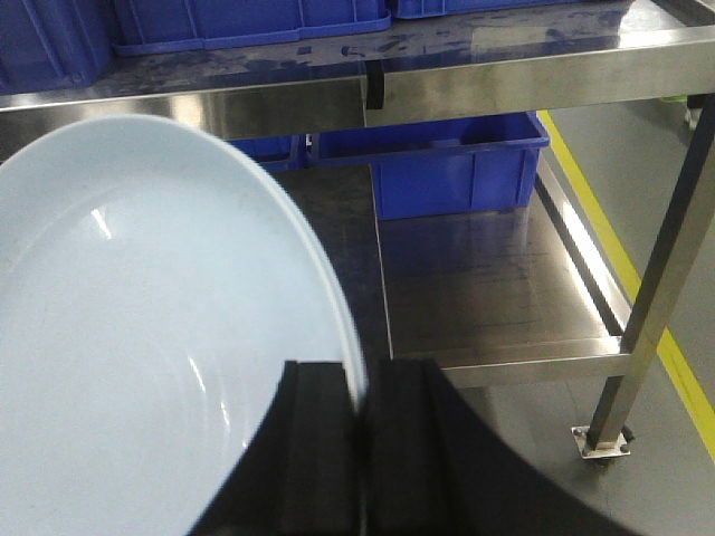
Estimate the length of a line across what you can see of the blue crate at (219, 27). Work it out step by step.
Physical size ≈ 31.7 cm
Edges: (121, 27), (387, 27)
Size in the image = 387 − 121 = 266 px
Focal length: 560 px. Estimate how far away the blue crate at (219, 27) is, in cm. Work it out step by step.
Depth = focal length × physical size ÷ size in the image = 560 × 31.7 ÷ 266 = 66.7 cm
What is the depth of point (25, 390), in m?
0.174
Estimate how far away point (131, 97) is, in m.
0.571
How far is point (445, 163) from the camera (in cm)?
112.5
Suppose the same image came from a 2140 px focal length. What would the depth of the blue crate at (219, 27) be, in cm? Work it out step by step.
Depth = focal length × physical size ÷ size in the image = 2140 × 31.7 ÷ 266 = 255.0 cm
